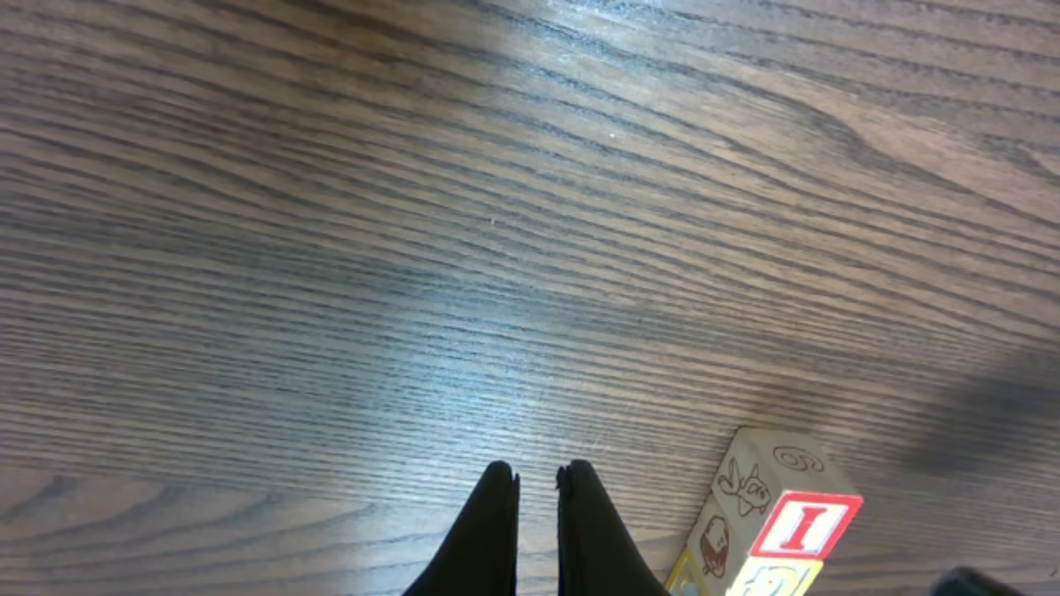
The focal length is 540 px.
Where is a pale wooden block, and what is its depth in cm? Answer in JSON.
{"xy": [789, 499], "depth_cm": 16.5}
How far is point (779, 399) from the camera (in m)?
0.186
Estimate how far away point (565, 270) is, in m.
0.155
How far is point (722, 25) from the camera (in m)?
0.130
